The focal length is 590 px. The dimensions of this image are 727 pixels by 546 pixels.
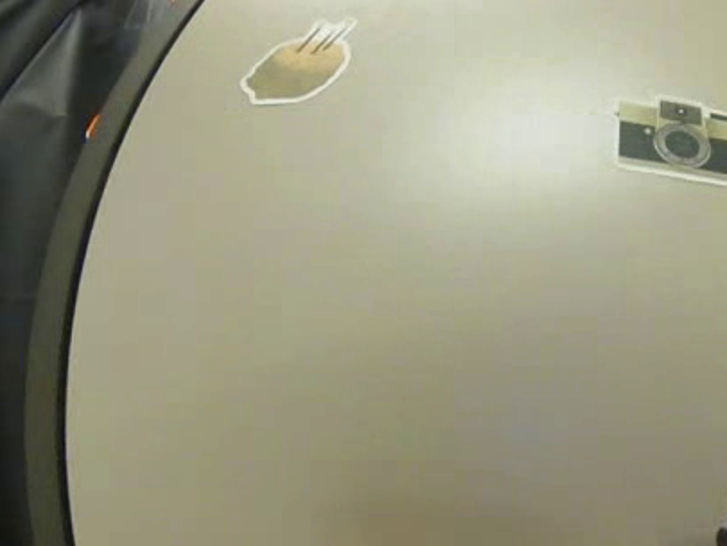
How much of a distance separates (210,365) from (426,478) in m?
0.082

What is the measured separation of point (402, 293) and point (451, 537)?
0.087 metres

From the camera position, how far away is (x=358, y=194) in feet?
0.655

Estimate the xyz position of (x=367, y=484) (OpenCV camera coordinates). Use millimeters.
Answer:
(-1, 71, 164)

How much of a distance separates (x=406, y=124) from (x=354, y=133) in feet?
0.062

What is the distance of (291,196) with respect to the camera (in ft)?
0.667

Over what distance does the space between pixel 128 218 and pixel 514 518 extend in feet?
0.605

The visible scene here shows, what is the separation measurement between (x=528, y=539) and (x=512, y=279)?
0.308ft

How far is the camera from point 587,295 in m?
0.175

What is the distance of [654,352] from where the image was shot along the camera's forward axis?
0.165m

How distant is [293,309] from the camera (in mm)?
188

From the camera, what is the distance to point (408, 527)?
0.157 meters

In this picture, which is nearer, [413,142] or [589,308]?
[589,308]

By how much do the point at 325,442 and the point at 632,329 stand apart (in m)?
0.106

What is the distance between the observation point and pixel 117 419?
183 millimetres

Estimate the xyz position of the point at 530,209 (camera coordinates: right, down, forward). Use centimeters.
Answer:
(5.4, -2.5, 18.9)

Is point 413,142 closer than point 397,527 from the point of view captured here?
No

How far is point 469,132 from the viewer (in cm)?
20.4

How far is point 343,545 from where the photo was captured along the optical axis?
0.519ft

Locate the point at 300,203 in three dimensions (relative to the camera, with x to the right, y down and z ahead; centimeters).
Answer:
(-2.3, -2.8, 20.2)
